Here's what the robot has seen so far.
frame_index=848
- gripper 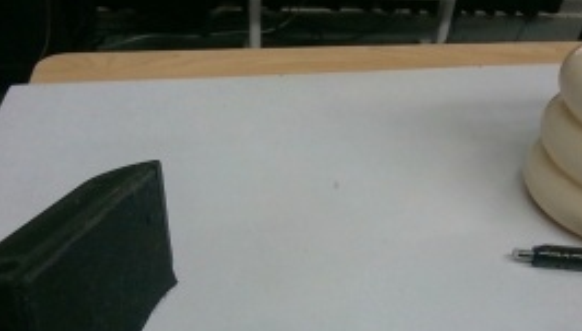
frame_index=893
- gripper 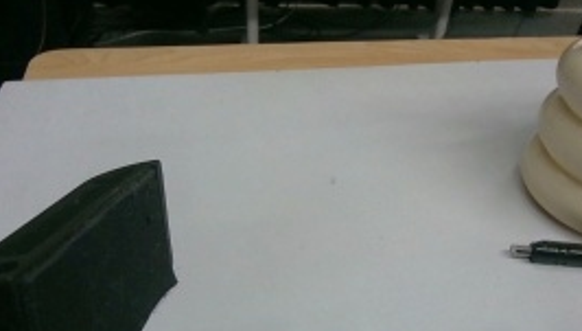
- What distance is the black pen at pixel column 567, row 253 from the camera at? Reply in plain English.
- I'd say 24.2 centimeters.
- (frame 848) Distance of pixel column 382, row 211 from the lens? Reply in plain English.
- Maybe 28.0 centimeters.
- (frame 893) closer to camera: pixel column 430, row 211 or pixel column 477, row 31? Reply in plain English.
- Pixel column 430, row 211 is closer.
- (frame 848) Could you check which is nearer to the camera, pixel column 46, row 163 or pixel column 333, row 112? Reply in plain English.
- That would be pixel column 46, row 163.
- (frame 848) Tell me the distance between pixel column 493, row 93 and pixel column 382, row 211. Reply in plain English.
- Close to 20.1 centimeters.
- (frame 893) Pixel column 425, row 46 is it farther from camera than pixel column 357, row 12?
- no
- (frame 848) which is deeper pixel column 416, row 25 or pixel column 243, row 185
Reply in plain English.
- It's pixel column 416, row 25.
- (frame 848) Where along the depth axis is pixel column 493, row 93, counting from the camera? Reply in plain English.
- Estimated at 40.6 centimeters.
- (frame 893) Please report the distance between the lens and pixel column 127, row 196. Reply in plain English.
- It's about 7.8 centimeters away.
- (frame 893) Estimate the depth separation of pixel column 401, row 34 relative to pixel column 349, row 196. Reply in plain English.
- I'd say 172.6 centimeters.
